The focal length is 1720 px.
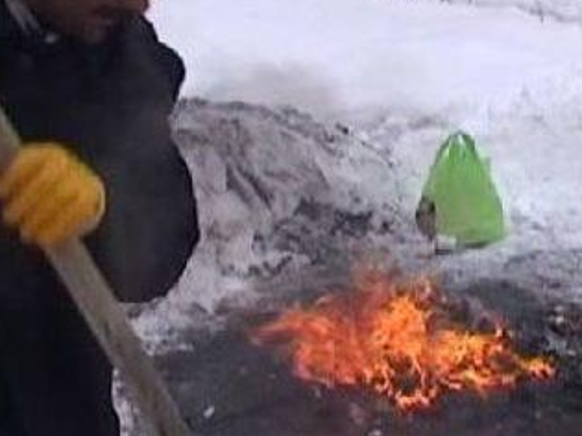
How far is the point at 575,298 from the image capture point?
20.3ft

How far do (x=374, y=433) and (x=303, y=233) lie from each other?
1.93m

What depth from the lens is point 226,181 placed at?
695 cm

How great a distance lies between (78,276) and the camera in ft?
8.20

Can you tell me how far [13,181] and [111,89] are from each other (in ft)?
1.27

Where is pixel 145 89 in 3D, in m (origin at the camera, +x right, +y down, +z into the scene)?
(-0.23, -0.20, 2.74)

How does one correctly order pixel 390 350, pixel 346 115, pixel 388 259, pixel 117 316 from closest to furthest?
pixel 117 316 → pixel 390 350 → pixel 388 259 → pixel 346 115

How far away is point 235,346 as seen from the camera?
19.5 ft

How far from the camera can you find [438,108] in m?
8.28

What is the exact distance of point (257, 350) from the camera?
587cm

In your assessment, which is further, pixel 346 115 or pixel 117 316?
pixel 346 115

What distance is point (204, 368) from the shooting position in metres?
5.76

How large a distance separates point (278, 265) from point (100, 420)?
3.90 meters

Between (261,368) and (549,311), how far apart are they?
1073 mm

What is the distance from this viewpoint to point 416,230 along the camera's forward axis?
706 cm

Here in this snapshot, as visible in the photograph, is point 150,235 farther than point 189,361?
No

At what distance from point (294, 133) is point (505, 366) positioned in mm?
2228

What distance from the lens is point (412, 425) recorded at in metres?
5.14

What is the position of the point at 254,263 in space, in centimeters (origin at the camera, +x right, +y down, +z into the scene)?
(-14, 18, 671)

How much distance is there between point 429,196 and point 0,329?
4.33m

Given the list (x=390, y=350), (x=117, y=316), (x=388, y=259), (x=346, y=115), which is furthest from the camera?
(x=346, y=115)

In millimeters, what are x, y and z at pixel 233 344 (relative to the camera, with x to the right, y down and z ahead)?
(-197, 437, 5958)

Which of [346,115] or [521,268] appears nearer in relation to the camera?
[521,268]
